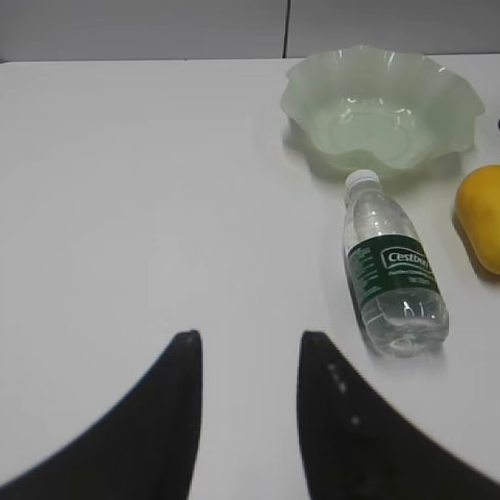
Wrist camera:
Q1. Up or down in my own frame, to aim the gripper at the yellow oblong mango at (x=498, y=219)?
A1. Down.

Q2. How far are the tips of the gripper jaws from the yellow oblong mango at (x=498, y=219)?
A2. 377 millimetres.

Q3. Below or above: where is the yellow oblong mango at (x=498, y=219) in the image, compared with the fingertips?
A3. Above.

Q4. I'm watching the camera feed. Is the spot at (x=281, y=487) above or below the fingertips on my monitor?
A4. Below.

